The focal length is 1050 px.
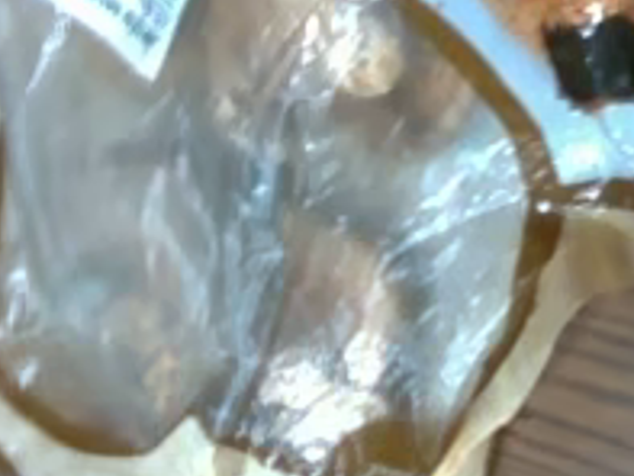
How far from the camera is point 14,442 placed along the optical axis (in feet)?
0.767

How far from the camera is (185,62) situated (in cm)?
17.1

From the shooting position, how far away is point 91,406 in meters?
0.216

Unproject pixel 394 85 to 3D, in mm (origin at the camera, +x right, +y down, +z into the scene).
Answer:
(12, -23, 154)

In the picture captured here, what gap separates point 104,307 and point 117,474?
0.118ft

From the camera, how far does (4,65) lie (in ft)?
0.627

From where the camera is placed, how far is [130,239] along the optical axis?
0.195 m

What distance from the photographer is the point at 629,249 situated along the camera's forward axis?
149mm

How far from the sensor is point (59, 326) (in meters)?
0.212

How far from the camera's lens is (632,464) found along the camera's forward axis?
17.7cm

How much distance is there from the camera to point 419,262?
0.539 ft

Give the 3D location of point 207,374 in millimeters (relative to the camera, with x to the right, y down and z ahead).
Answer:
(-18, 24, 197)

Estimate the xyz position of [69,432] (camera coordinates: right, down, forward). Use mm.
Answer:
(-47, 38, 223)

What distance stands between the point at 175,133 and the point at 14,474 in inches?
3.75

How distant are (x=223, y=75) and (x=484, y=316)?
0.056 metres
